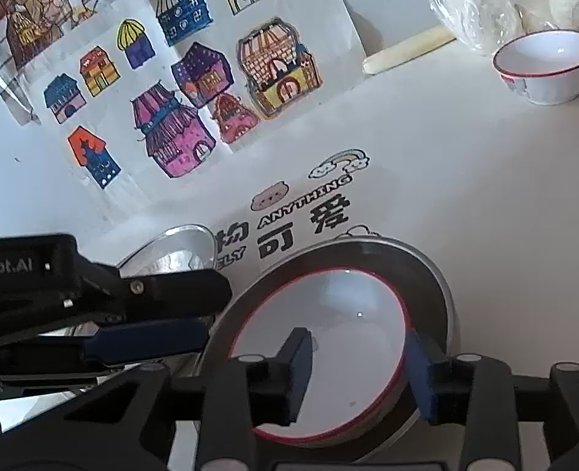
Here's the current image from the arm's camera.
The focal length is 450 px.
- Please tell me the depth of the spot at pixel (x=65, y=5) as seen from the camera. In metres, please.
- 0.415 m
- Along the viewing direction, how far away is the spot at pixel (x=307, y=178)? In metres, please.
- 0.409 m
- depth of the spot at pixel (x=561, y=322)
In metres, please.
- 0.188 m
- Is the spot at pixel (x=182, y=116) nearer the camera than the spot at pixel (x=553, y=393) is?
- no
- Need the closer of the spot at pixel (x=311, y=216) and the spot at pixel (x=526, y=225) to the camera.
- the spot at pixel (x=526, y=225)
